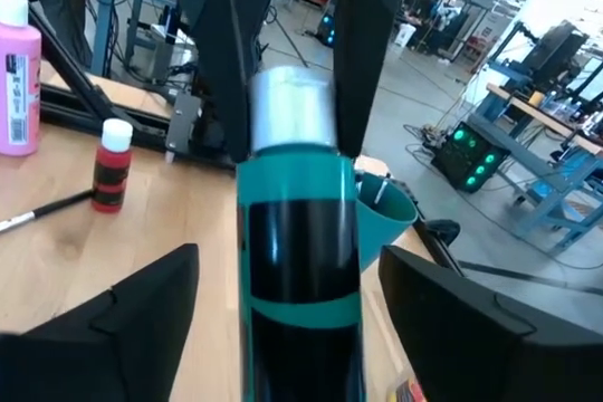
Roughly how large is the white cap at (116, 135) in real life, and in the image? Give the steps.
Actual span ~ 3.3 cm
Opposite edges: (115, 152), (118, 119)
Span in the image = sqrt((118 - 115)**2 + (152 - 119)**2) = 33 px
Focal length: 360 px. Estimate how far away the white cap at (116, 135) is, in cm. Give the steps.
Depth = focal length * actual span / span in the image = 360 * 3.3 / 33 = 36.0 cm
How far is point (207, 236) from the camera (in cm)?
42.0
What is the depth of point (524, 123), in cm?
328.8
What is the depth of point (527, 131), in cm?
338.3
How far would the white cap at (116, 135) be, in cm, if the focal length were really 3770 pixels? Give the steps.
Depth = focal length * actual span / span in the image = 3770 * 3.3 / 33 = 377.0 cm
